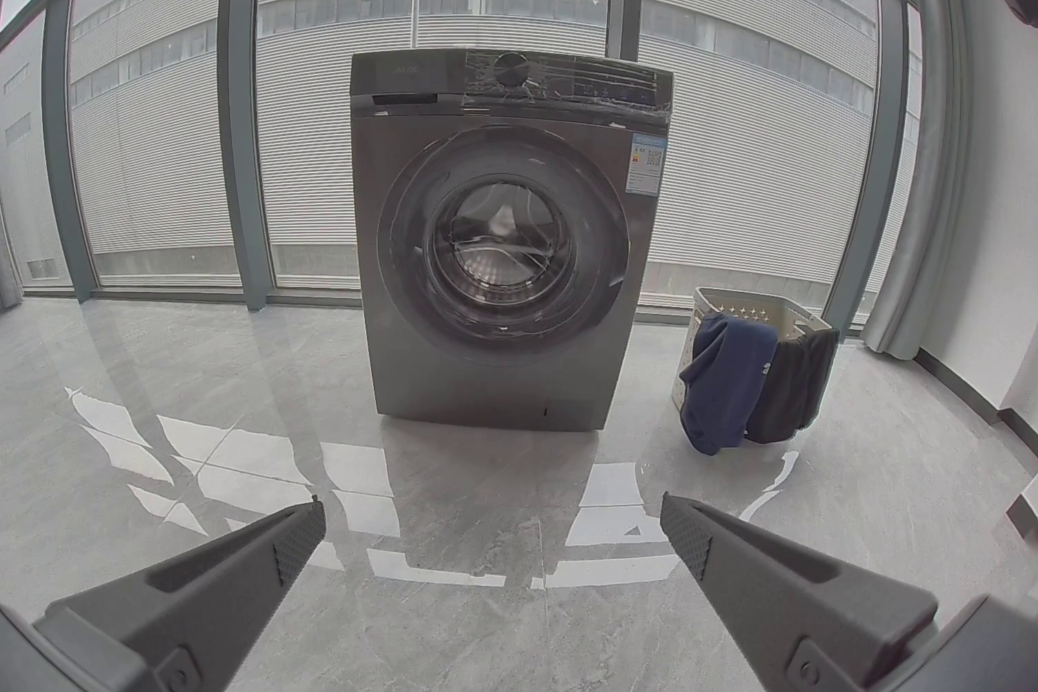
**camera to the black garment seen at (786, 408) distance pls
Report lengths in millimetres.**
around 741 mm

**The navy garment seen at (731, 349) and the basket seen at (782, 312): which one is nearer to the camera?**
the navy garment

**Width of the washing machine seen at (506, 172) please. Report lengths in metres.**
around 0.580 m

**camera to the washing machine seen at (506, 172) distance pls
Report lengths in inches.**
around 23.7 in

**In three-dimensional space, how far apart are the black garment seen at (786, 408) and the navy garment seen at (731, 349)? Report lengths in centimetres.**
around 27.0 cm

